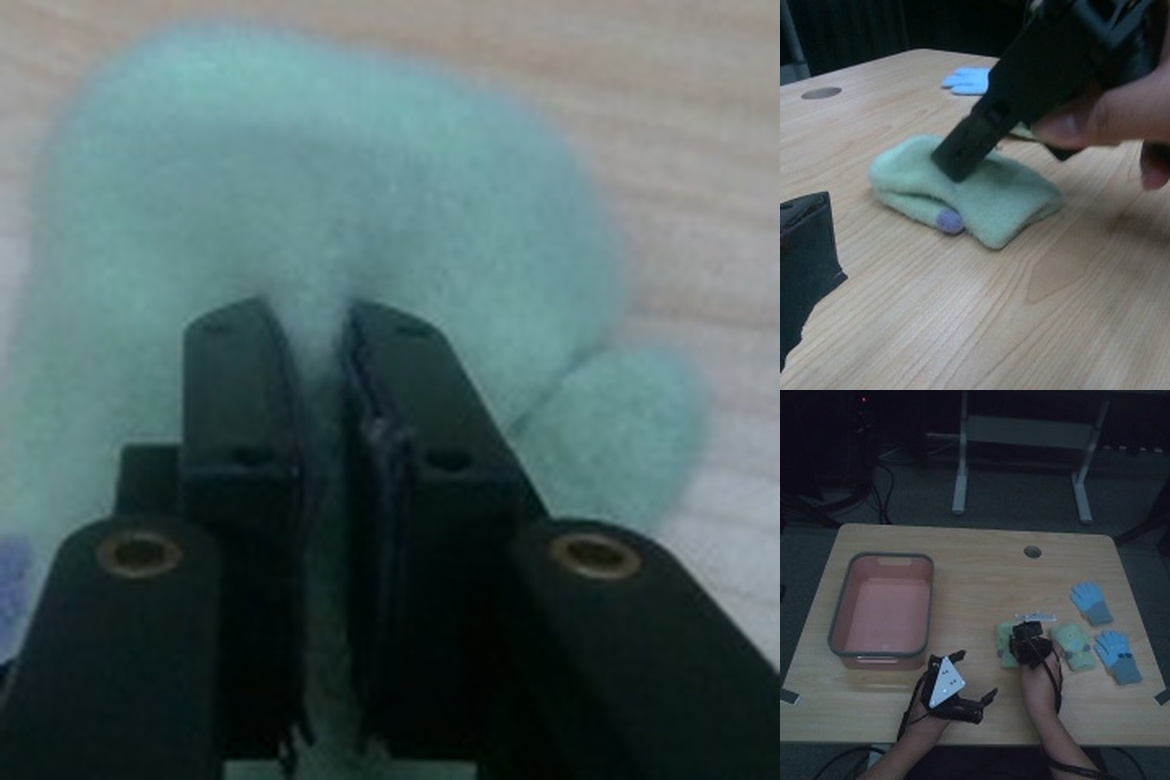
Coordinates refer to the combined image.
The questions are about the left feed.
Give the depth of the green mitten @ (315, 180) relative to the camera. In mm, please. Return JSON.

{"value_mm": 91}

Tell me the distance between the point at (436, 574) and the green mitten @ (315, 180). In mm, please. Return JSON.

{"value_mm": 37}

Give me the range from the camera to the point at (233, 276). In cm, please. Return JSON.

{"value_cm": 9.1}

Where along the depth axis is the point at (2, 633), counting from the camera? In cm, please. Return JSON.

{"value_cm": 10.2}

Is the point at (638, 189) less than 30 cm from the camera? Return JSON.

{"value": true}

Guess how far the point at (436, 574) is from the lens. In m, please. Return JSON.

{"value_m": 0.073}

